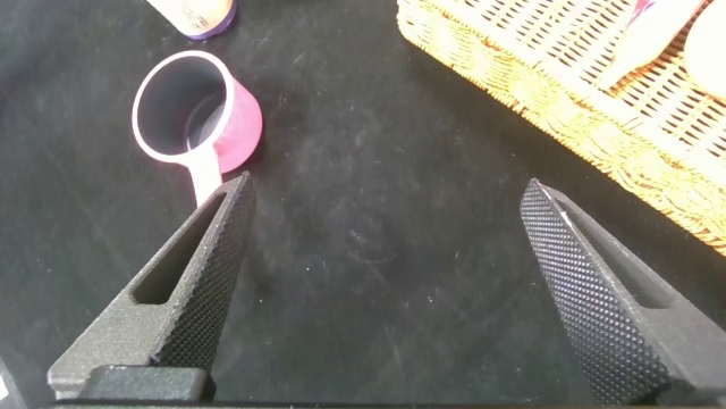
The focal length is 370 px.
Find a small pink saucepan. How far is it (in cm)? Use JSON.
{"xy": [195, 115], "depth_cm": 33.9}
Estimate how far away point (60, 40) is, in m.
0.402
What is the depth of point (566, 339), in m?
0.229
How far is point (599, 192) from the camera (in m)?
0.238
